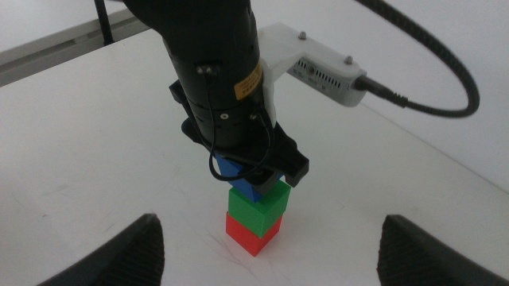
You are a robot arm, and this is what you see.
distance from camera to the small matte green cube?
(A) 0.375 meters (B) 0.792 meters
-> A
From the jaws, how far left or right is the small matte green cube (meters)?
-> left by 0.003 meters
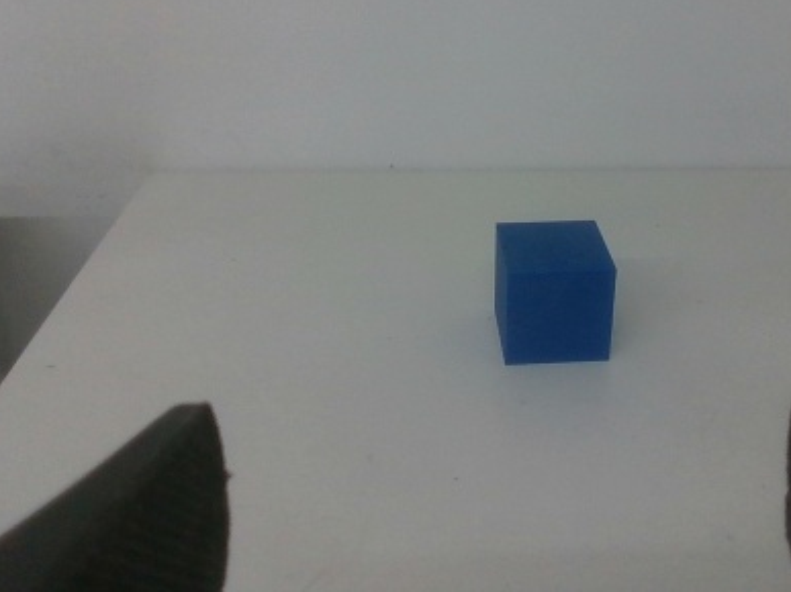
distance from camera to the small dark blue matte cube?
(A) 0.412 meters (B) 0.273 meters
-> A
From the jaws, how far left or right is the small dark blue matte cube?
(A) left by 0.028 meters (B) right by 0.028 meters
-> B
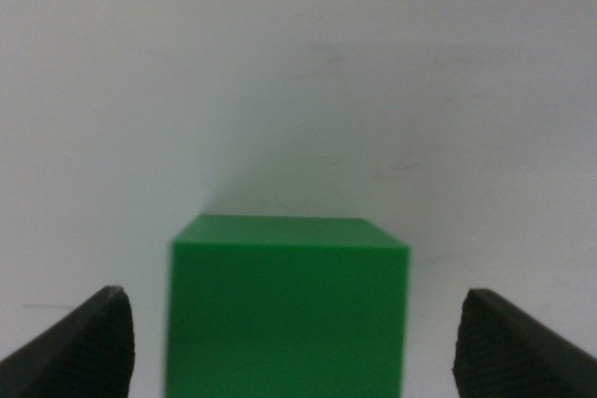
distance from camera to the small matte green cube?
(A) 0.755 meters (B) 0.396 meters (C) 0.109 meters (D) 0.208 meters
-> C
